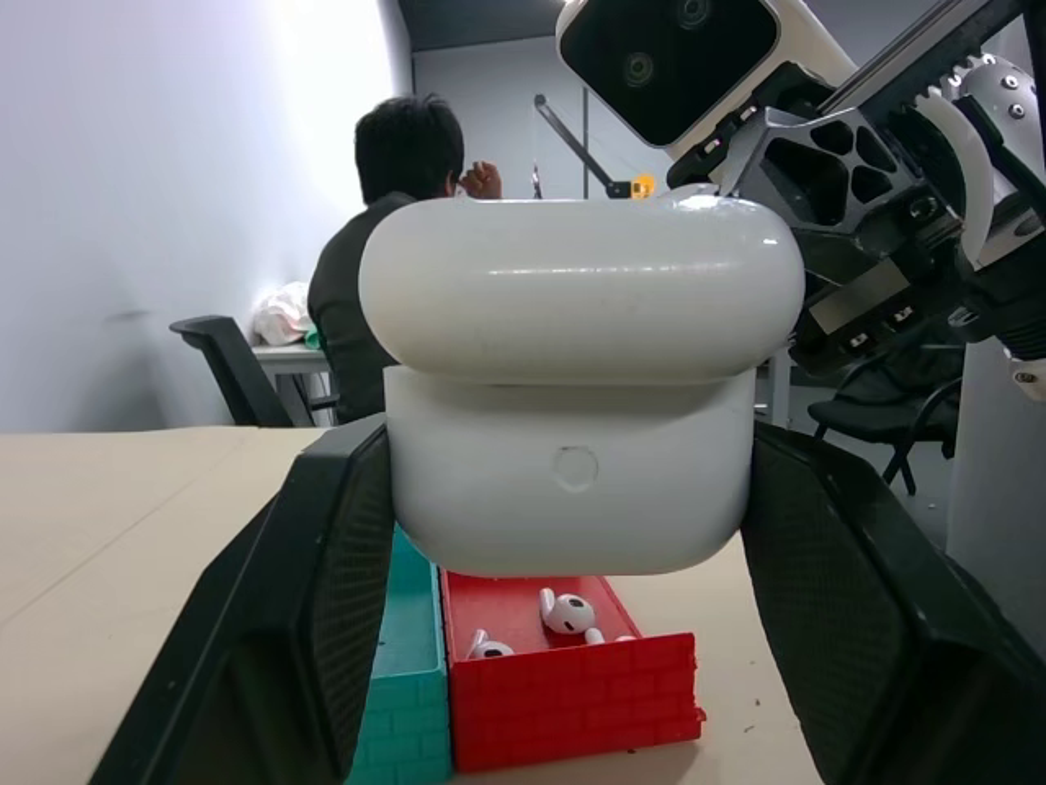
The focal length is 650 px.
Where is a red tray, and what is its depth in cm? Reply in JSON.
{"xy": [564, 699], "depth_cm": 19.5}
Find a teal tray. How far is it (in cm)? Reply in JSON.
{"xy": [404, 731], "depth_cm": 18.6}
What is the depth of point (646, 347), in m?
0.075
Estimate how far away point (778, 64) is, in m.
0.147
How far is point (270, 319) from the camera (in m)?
1.355
